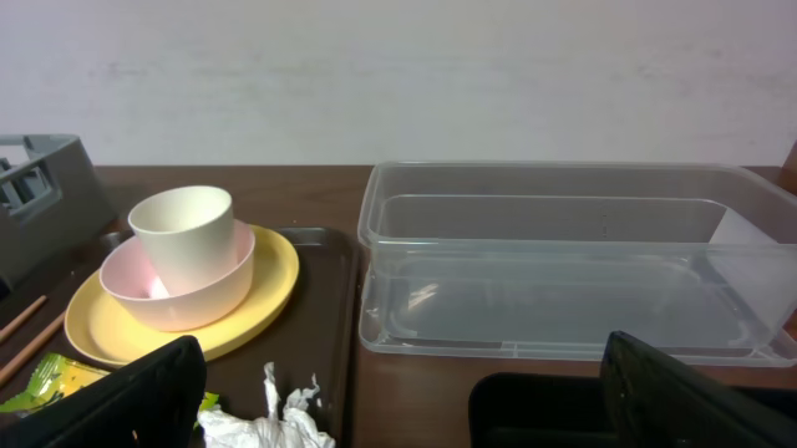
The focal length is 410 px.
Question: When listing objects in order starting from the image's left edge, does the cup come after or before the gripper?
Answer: before

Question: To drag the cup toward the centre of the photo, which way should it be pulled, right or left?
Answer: right

